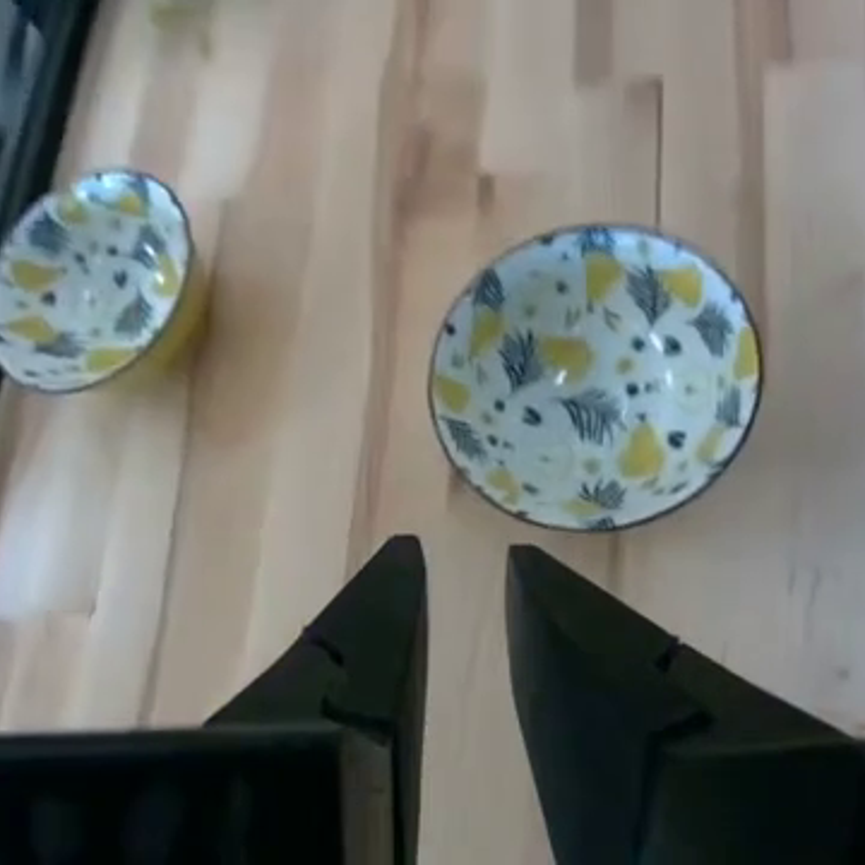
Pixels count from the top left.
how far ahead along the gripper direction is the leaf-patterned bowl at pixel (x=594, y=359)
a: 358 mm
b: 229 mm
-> b
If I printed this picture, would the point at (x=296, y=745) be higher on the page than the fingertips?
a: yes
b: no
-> b
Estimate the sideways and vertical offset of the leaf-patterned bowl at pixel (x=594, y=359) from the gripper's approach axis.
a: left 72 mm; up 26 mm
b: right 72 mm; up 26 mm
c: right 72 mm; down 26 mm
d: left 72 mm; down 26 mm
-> c
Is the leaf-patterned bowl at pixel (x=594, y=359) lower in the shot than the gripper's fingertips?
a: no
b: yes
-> a
